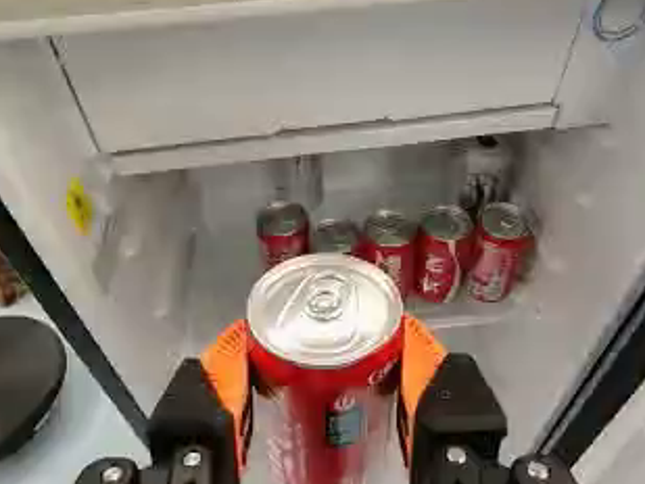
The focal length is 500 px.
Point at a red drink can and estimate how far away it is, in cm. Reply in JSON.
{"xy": [447, 226], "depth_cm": 50.3}
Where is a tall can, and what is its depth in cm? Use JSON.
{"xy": [391, 234], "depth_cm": 50.2}
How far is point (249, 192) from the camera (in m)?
0.71
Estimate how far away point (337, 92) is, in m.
0.33
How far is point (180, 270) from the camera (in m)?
0.57
